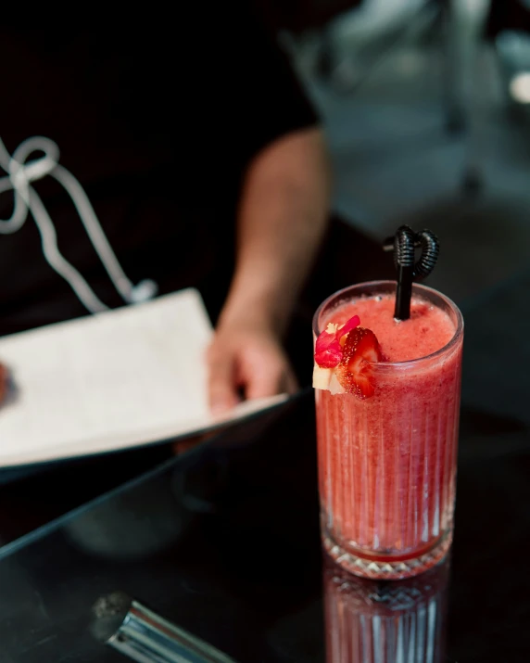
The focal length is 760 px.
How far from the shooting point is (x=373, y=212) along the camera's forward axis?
2412 mm

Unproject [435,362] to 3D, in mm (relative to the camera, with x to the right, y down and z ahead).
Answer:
(104, 19, 464)

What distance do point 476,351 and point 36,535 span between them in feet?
1.52

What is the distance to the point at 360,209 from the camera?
2443 mm

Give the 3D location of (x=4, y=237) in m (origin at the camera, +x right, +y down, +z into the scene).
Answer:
(-0.32, -0.11, 0.93)

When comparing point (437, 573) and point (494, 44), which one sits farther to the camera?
point (494, 44)

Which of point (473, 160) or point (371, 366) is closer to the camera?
point (371, 366)

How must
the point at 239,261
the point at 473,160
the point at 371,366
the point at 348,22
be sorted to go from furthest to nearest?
the point at 348,22 → the point at 473,160 → the point at 239,261 → the point at 371,366

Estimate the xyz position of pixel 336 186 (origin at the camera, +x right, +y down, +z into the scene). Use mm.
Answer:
(243, -490, 2586)

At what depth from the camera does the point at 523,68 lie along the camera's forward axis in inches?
106

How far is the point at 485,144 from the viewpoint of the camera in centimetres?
273

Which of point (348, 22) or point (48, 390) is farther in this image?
point (348, 22)

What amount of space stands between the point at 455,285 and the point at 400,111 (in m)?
1.32

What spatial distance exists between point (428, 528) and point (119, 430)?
35cm

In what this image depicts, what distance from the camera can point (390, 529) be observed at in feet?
1.75

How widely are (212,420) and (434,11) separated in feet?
11.1

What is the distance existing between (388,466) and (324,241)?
0.59 meters

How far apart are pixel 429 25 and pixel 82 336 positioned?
3.23 metres

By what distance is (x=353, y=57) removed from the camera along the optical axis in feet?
11.8

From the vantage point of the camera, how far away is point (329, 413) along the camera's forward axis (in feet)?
1.66

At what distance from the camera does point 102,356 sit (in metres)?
0.86

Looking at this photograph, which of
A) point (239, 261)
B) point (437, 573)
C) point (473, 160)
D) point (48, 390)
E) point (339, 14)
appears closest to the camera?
point (437, 573)

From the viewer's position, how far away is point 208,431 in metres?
0.74
